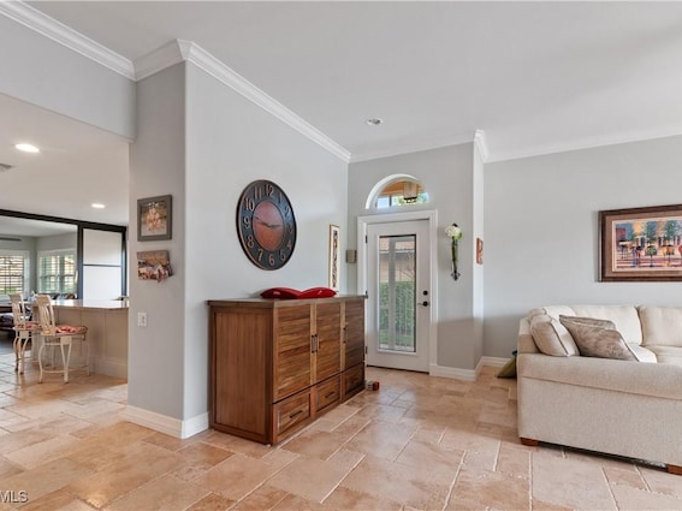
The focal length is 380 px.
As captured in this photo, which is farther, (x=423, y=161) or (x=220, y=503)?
(x=423, y=161)

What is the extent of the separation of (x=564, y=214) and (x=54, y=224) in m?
9.25

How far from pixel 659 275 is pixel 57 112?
6094mm

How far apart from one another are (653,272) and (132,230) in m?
5.55

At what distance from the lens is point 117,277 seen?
28.9 feet

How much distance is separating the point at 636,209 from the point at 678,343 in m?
1.55

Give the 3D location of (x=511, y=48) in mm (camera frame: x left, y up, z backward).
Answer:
(-1275, 1549, -2878)

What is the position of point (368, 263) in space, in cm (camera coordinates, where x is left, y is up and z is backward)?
(-38, -11, -521)

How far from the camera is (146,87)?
3059 mm

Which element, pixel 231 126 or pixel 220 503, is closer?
pixel 220 503

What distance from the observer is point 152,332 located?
296 cm

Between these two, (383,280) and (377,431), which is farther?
(383,280)

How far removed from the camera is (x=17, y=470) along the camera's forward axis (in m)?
2.27

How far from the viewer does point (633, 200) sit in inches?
182

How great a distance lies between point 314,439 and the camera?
279 cm

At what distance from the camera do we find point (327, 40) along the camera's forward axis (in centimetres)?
275

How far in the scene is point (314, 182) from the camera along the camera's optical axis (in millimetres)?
4570

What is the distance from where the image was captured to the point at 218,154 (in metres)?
3.10

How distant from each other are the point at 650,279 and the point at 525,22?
3.57 m

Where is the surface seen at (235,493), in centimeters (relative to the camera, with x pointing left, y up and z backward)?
(58, -131, -207)

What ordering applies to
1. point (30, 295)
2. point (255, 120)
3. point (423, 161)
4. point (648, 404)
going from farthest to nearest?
1. point (30, 295)
2. point (423, 161)
3. point (255, 120)
4. point (648, 404)

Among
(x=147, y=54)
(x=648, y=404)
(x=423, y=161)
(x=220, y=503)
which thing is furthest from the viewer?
(x=423, y=161)

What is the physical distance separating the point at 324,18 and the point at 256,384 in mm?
2567
